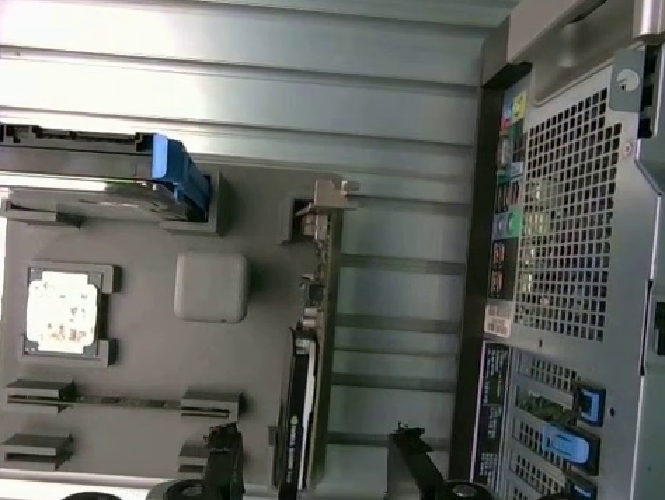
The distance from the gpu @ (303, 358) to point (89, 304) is 15 cm.
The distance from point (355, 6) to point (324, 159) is 10 cm.
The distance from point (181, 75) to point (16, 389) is 23 cm.
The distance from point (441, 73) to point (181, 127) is 18 cm.
